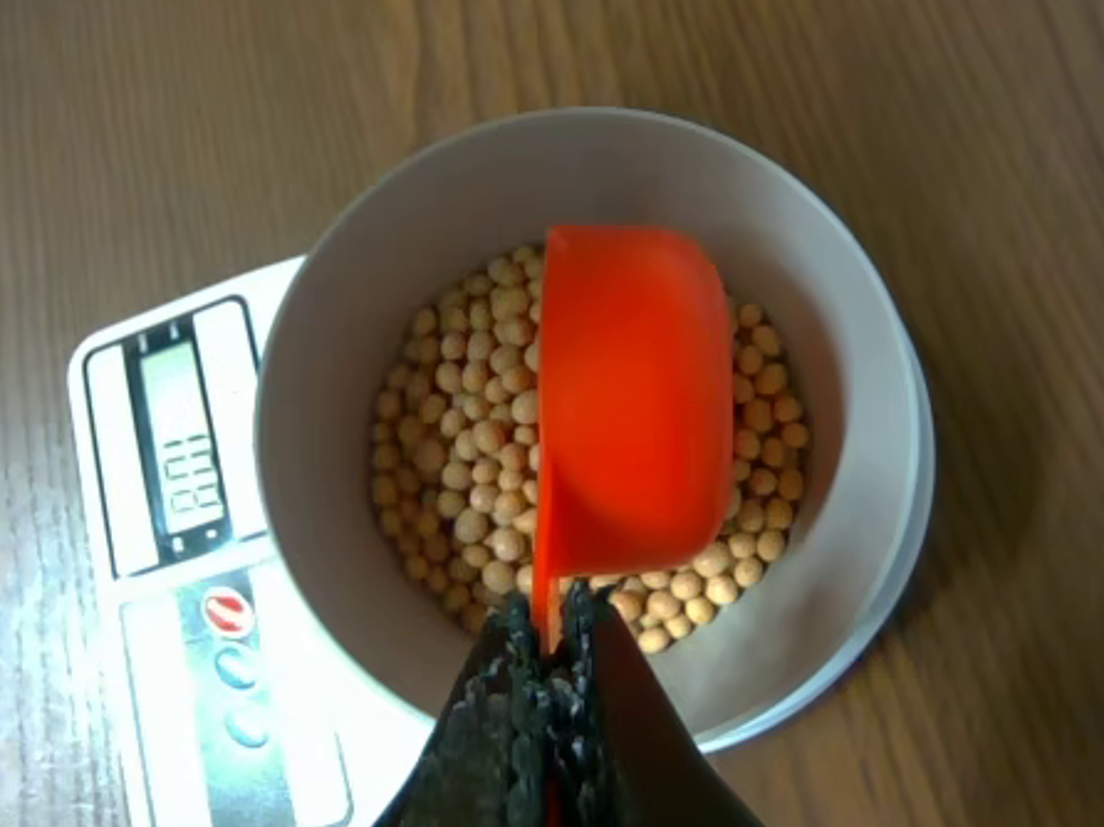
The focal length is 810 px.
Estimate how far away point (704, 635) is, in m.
0.167
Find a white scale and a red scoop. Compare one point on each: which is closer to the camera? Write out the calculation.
White scale: pixel (271, 741), depth ≈ 19.9 cm
Red scoop: pixel (632, 380), depth ≈ 12.3 cm
Comparison: 12.3 < 19.9
Closer: red scoop
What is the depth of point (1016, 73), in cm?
23.9
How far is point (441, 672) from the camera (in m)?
0.151
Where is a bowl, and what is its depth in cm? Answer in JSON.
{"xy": [568, 167], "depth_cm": 16.9}
